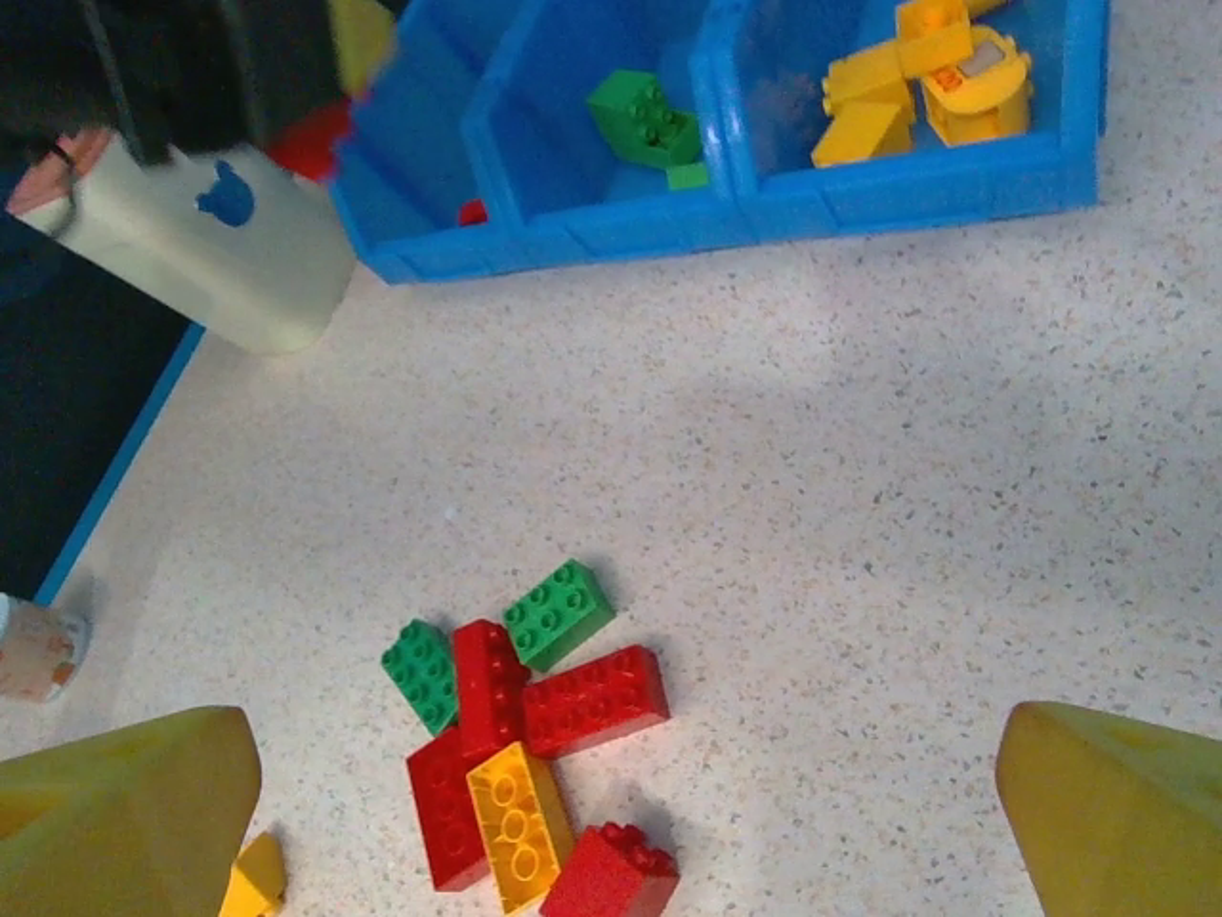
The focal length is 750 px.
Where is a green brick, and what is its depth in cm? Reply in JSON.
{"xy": [566, 610], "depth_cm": 36.0}
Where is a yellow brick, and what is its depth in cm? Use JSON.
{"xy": [520, 810], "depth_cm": 32.2}
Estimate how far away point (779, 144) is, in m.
0.378
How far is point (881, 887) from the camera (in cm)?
26.2
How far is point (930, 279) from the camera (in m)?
0.360
